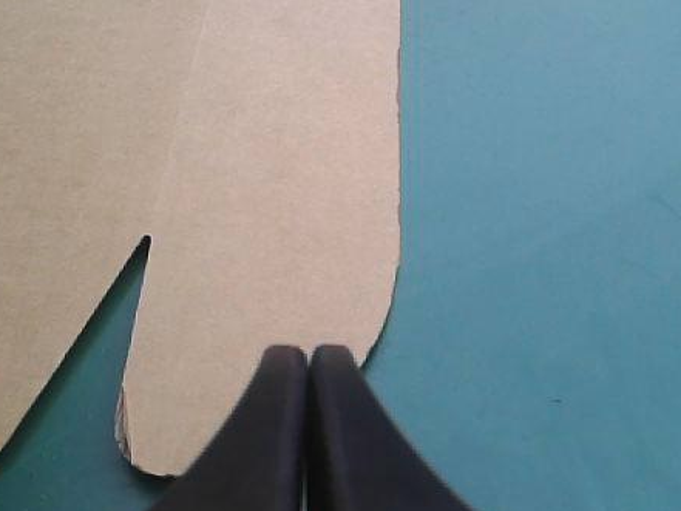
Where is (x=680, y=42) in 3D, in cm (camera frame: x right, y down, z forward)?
(17.3, -10.9, 39.5)

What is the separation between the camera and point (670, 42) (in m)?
0.395

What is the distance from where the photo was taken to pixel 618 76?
1.238ft

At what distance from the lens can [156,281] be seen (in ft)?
0.938

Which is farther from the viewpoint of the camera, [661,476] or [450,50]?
[450,50]

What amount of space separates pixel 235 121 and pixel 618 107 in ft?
0.591

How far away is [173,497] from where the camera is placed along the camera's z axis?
0.257 feet

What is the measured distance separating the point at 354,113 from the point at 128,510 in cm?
19.3

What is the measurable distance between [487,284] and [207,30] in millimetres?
188

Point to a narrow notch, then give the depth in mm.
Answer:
(138, 253), 293 mm

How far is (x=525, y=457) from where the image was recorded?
0.864 feet

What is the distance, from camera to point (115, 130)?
1.075ft

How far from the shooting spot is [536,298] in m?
0.300

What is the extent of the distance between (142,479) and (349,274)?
0.104m

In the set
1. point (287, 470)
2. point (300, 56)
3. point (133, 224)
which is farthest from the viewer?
point (300, 56)

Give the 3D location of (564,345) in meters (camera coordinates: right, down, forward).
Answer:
(0.082, 0.032, 0.289)

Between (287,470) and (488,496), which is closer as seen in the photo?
(287,470)

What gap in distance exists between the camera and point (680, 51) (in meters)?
0.391
